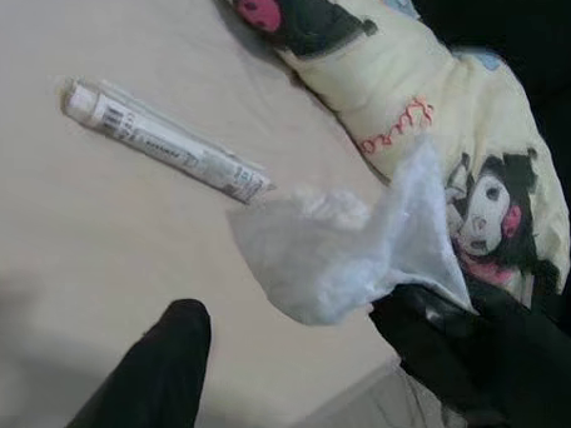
1. From the camera's point of view, is pixel (383, 160) or pixel (45, 84) farther away?
I'd go with pixel (383, 160).
2. Need depth of pixel (177, 19) from the camera. Measure in millimeters.
I'd estimate 406 millimeters.
3. How far does pixel (534, 381) lie from the point of view of this shot? Measure in millimeters.
78 millimeters.
4. Let me know the depth of pixel (165, 402). Measure in millimeters.
The camera is 78 millimeters from pixel (165, 402).
5. Less than 100 millimeters between the lens and pixel (45, 180)? Answer yes or no.
No
6. Find the depth of pixel (298, 104). Measure in millimeters.
Depth: 490 millimeters.
7. Could you tell me how far apart pixel (45, 180) and pixel (298, 104) really are? Measure in millimeters.
About 276 millimeters, straight-line.
8. What's the length of the vector from pixel (383, 160) to pixel (534, 381)? Measure in millimeters.
Straight line: 467 millimeters.
